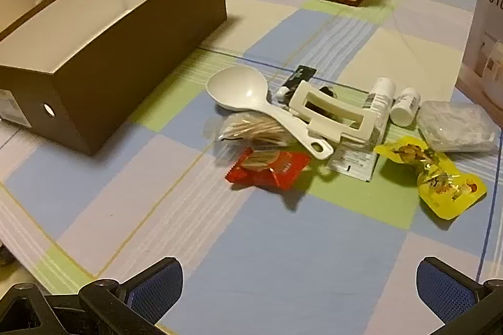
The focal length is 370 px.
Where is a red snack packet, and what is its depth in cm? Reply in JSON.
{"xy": [270, 170], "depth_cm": 33.4}
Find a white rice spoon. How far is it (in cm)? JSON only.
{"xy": [258, 106], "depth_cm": 39.5}
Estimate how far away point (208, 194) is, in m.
0.343
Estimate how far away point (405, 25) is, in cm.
53.7
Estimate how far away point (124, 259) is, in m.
0.302
